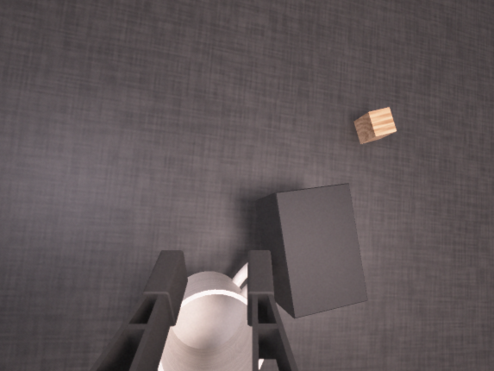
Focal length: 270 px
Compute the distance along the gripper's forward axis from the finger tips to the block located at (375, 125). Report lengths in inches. 8 inches.
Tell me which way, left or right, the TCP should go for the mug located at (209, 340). Left.
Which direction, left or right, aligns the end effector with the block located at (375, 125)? Right.
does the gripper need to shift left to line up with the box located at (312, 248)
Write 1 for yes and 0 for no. 0
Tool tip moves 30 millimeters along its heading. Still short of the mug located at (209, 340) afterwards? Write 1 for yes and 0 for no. 1
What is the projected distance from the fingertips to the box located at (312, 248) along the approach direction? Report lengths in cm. 9 centimeters.
